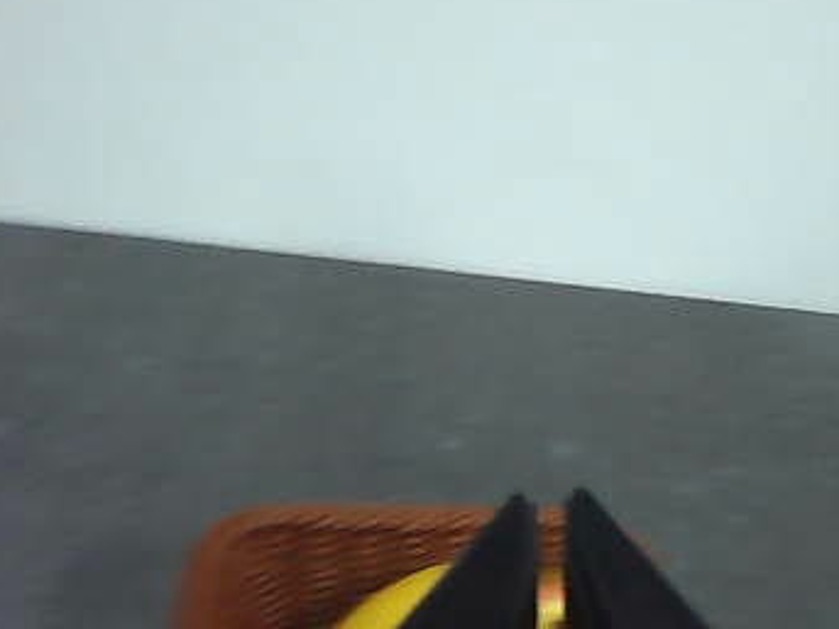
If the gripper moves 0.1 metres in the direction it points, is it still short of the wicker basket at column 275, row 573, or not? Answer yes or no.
Yes.
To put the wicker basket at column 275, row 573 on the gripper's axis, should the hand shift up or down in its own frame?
Down.
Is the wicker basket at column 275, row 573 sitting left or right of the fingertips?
Left.
